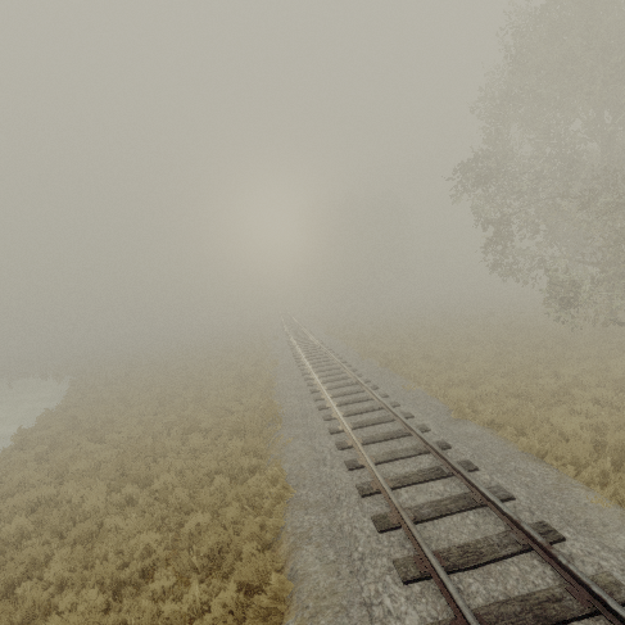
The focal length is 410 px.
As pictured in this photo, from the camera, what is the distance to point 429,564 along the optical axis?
5.48 m

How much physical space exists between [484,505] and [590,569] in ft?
6.19

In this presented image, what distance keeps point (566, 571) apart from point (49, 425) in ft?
69.6

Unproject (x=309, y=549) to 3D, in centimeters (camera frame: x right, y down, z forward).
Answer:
(-4, 402, 665)

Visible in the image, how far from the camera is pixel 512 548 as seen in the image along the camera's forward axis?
18.1 ft

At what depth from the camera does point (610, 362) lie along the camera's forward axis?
1412 centimetres

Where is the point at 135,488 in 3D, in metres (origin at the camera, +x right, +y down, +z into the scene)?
(-4.65, 4.67, 10.80)

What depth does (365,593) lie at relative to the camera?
5422mm

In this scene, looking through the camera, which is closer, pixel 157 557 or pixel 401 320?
pixel 157 557

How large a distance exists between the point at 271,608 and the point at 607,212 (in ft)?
58.0

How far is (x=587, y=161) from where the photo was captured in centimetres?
2475

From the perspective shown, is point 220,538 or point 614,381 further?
point 614,381

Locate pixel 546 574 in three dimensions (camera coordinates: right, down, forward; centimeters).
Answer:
(309, 347, 501)

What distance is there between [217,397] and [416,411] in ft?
37.5

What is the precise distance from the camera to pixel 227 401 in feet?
62.2

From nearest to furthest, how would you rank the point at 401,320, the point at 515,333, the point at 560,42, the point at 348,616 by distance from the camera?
1. the point at 348,616
2. the point at 560,42
3. the point at 515,333
4. the point at 401,320

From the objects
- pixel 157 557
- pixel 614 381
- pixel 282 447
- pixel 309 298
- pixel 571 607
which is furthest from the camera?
pixel 309 298

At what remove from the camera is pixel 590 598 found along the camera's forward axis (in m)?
4.43

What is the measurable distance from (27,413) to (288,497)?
79.8 feet

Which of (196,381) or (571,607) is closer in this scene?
(571,607)
